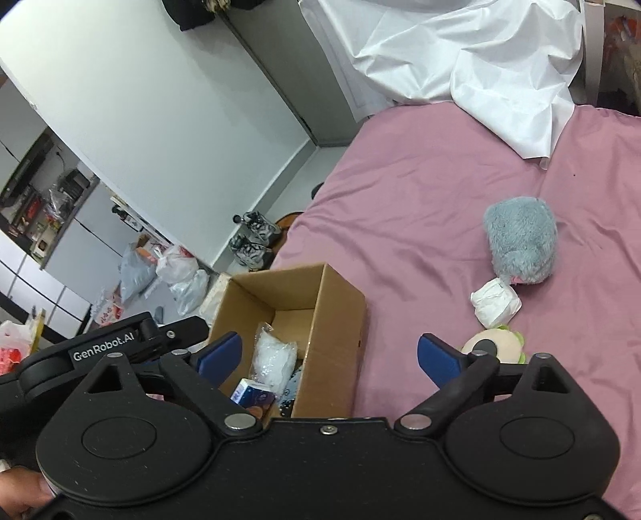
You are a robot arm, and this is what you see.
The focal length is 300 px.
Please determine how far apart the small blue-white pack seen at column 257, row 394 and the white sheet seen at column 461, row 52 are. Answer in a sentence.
In the real scene, the small blue-white pack seen at column 257, row 394 and the white sheet seen at column 461, row 52 are separated by 701 mm, point to point.
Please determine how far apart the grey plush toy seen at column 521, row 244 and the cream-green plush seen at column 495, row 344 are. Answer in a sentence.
In the real scene, the grey plush toy seen at column 521, row 244 and the cream-green plush seen at column 495, row 344 are separated by 90 mm, point to point.
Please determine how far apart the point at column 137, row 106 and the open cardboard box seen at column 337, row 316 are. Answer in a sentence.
In the real scene, the point at column 137, row 106 and the open cardboard box seen at column 337, row 316 are separated by 1258 mm, point to point.
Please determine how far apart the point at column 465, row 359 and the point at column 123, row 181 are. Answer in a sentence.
In the real scene, the point at column 465, row 359 and the point at column 123, row 181 are separated by 1328 mm, point to point.
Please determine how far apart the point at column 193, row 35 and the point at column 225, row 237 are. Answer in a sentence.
In the real scene, the point at column 193, row 35 and the point at column 225, row 237 are separated by 1034 mm, point to point.
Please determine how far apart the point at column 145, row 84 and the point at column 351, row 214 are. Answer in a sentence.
In the real scene, the point at column 145, row 84 and the point at column 351, row 214 are separated by 1160 mm, point to point.
